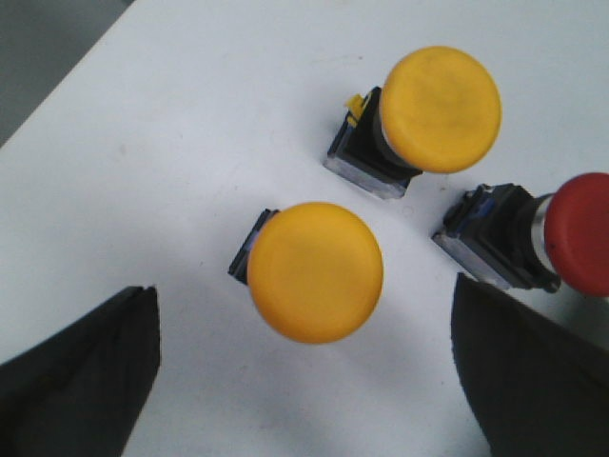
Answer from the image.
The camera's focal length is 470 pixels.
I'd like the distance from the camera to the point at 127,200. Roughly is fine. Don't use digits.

one hundred ninety-two millimetres

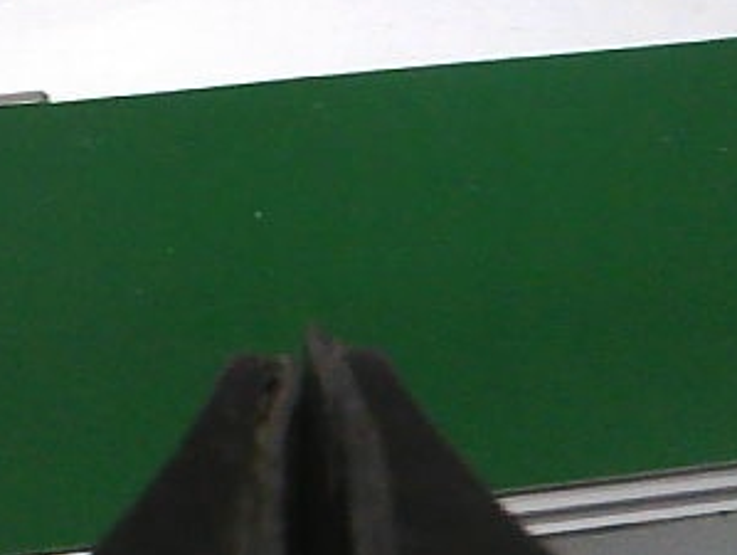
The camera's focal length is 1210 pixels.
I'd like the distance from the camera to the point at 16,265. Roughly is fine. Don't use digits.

three hundred thirty millimetres

